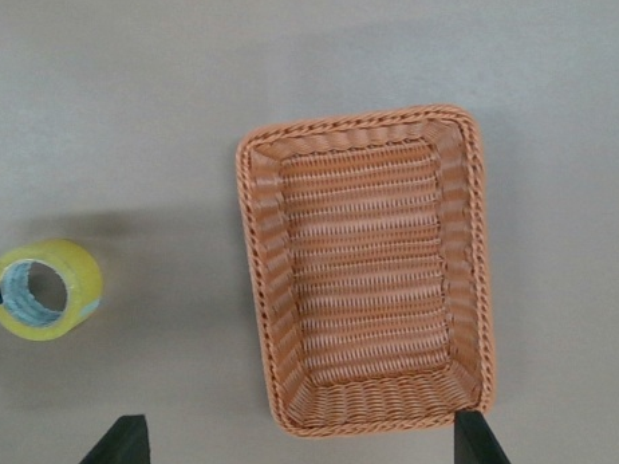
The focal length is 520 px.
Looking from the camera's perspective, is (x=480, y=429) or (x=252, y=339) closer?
(x=480, y=429)

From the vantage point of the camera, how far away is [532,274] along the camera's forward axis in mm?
579

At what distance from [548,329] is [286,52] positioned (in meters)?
0.43

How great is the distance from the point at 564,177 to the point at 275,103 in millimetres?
330

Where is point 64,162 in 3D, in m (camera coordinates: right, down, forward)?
(-0.281, -0.079, 0.609)

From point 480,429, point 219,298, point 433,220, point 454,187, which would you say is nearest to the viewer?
point 480,429

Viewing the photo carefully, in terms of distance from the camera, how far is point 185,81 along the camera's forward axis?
1.899 ft

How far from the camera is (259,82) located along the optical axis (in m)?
0.57

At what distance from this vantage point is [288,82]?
568 mm

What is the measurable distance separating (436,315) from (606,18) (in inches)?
14.50

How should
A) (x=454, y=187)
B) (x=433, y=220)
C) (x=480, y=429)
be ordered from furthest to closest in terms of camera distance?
(x=433, y=220) > (x=454, y=187) > (x=480, y=429)

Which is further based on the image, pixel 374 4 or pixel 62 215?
pixel 62 215

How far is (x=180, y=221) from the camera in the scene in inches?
23.95

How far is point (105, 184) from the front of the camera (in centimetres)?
60.9

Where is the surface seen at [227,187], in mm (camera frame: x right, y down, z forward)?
(-93, -51, 595)

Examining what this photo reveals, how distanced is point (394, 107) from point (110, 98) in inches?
12.48

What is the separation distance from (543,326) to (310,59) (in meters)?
0.40

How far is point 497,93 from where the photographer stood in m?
0.55

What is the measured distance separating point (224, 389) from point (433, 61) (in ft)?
1.49

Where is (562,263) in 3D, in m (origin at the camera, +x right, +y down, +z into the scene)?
(0.287, 0.036, 0.573)

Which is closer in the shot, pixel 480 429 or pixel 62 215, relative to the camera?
pixel 480 429

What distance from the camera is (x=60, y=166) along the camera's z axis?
611mm

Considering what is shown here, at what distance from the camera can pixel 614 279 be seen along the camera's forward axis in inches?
22.46
